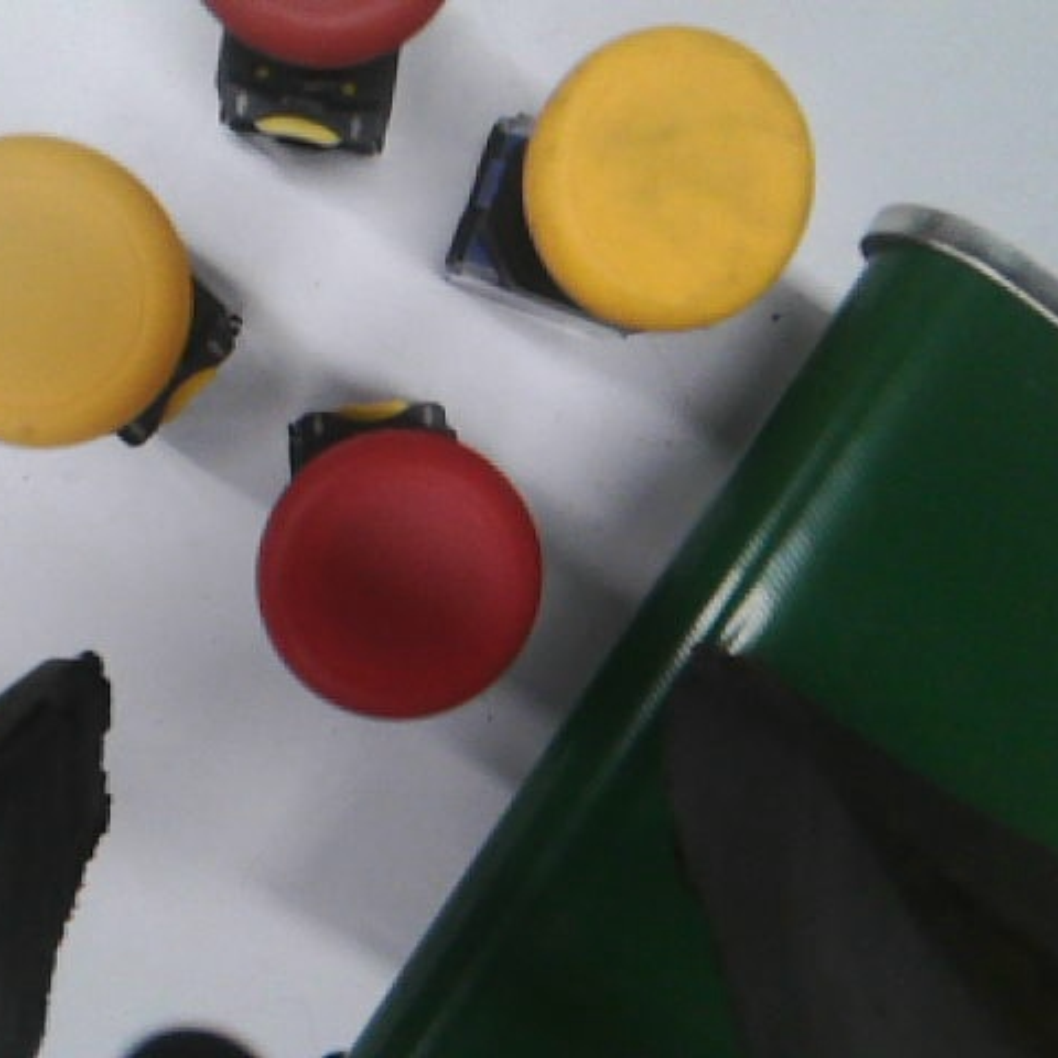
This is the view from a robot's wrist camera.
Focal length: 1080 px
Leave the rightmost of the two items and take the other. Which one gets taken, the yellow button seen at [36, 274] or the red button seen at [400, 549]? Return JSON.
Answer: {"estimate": "the yellow button"}
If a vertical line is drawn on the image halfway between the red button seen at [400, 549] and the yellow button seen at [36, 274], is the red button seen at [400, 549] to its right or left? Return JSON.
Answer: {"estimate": "right"}
